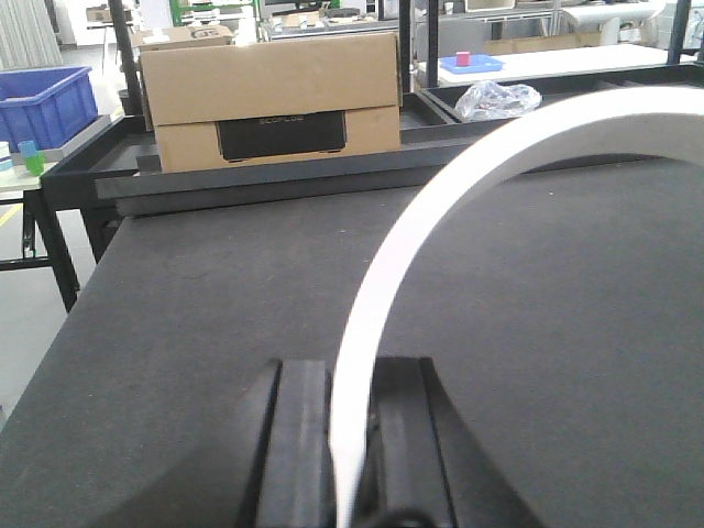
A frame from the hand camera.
With the gripper opened to 0.09 m, will the cardboard box at pixel (279,101) fit between the fingers?
1) Yes
2) No
-> 2
How long is it, the cardboard box at pixel (279,101)?
1) 0.05 m
2) 0.11 m
3) 0.22 m
4) 0.45 m
-> 4
